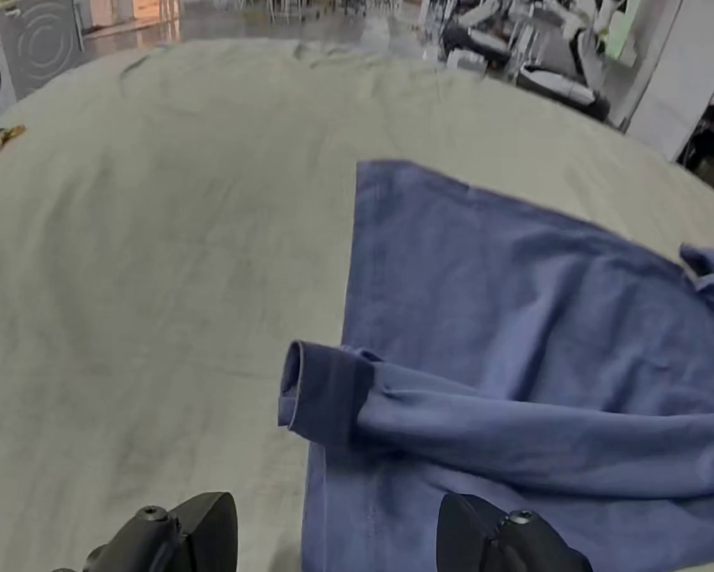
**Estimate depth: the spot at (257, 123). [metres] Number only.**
0.354

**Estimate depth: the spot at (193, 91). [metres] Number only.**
0.423

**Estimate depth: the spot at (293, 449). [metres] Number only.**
0.141

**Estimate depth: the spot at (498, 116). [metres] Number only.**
0.502

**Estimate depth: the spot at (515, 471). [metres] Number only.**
0.133

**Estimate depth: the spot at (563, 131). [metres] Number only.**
0.552

